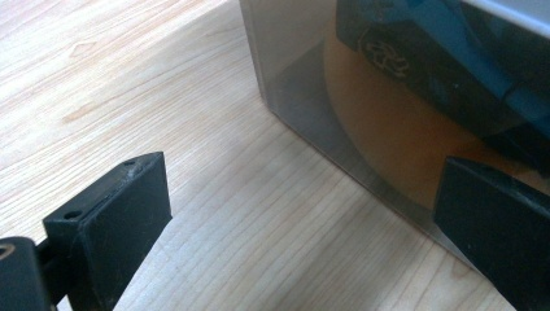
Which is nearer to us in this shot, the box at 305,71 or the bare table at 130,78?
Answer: The box
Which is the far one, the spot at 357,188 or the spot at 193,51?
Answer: The spot at 193,51
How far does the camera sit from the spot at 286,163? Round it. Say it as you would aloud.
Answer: Seventeen centimetres
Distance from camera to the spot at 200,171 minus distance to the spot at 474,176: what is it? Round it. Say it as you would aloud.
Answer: Nine centimetres
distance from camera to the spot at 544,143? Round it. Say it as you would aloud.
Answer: Seven centimetres
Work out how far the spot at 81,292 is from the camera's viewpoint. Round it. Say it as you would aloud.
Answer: Six centimetres
